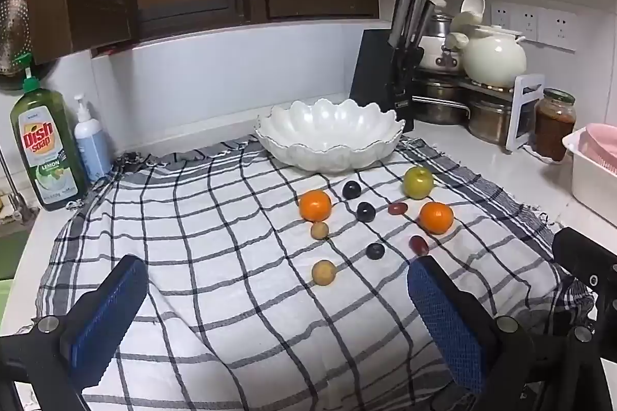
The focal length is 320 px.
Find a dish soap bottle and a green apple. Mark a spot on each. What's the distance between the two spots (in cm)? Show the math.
Dish soap bottle: at (45, 144), depth ≈ 44.7 cm
Green apple: at (419, 181), depth ≈ 42.4 cm
Gap in the image plane ≈ 61.7 cm
Depth gap = 44.7 - 42.4 = 2.3 cm
Straight-line distance = √(gap in the image plane² + depth gap²) = √(61.7² + 2.3²) = 61.7 cm
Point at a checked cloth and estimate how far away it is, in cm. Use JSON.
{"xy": [242, 369], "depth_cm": 23.3}
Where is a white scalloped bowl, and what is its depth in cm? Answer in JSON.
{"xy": [327, 137], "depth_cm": 66.8}
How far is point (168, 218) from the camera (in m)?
0.454
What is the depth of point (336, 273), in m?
0.332
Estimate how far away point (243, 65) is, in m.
0.667
